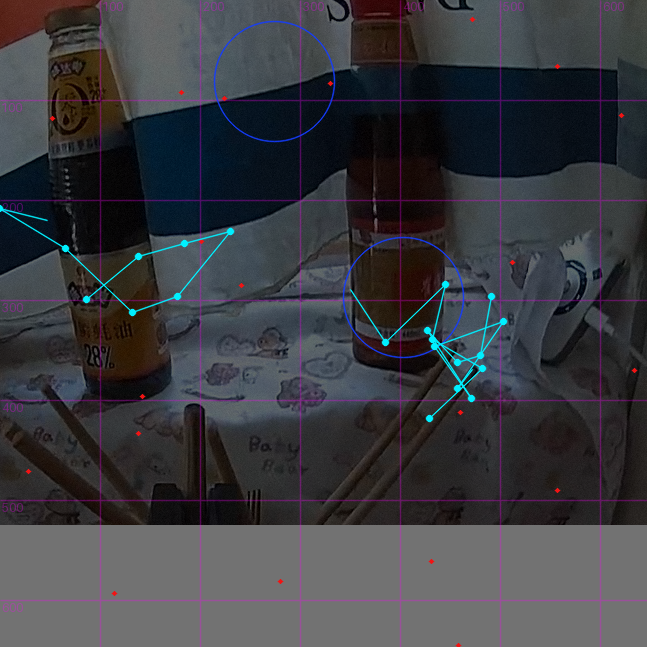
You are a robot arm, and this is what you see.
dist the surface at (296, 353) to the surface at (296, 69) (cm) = 19.1
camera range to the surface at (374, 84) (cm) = 32.3
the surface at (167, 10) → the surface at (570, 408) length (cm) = 32.9
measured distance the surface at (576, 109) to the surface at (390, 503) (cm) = 28.5
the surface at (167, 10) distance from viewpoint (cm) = 24.3
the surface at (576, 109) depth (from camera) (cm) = 33.7
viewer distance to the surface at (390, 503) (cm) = 34.1
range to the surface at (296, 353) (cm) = 38.6
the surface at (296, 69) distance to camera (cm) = 30.1
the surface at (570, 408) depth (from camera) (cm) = 33.8
